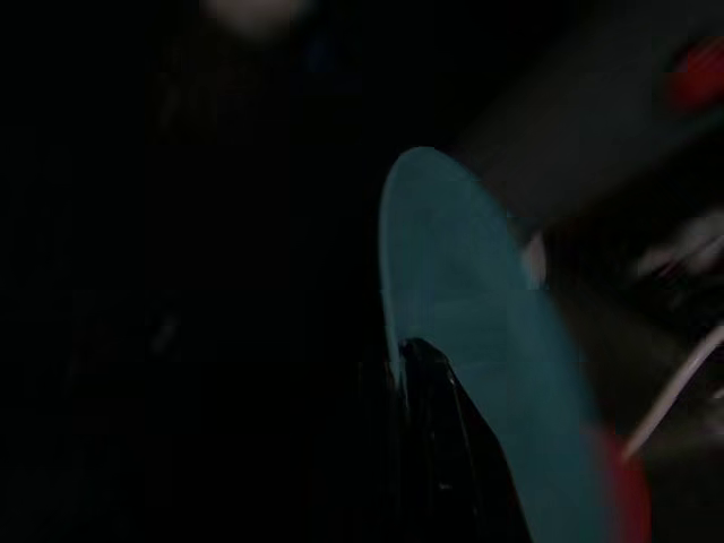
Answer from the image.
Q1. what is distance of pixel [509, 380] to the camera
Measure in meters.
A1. Roughly 0.202 meters

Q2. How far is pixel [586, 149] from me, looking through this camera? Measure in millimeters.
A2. Roughly 303 millimeters

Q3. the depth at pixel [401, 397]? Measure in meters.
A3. Roughly 0.084 meters

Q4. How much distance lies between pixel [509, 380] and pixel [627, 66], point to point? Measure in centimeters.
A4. Roughly 20.9 centimeters

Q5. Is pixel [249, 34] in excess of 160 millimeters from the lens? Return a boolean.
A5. True

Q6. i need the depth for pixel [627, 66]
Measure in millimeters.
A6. Roughly 272 millimeters

